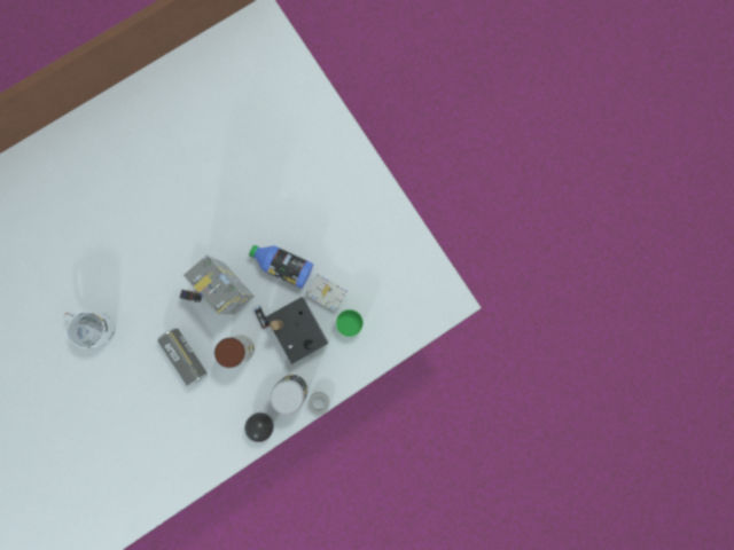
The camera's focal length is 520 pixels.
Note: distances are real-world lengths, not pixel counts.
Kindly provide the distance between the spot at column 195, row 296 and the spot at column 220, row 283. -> 13.6 centimetres
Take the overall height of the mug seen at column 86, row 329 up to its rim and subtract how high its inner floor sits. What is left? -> 6.6 centimetres
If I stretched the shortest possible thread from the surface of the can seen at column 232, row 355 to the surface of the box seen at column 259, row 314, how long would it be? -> 3.7 centimetres
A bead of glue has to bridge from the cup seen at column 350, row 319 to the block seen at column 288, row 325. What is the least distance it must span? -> 3.4 centimetres
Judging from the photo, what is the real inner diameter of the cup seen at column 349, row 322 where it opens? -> 6.1 centimetres
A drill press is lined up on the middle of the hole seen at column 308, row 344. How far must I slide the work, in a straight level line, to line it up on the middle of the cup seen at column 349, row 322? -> 10.4 centimetres
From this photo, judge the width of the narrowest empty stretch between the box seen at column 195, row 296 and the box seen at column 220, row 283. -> 2.3 centimetres
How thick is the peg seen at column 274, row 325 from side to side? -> 2.0 centimetres
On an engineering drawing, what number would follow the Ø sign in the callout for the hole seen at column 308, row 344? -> 2.4 centimetres
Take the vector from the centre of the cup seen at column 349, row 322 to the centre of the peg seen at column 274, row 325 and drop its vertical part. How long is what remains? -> 16.0 centimetres
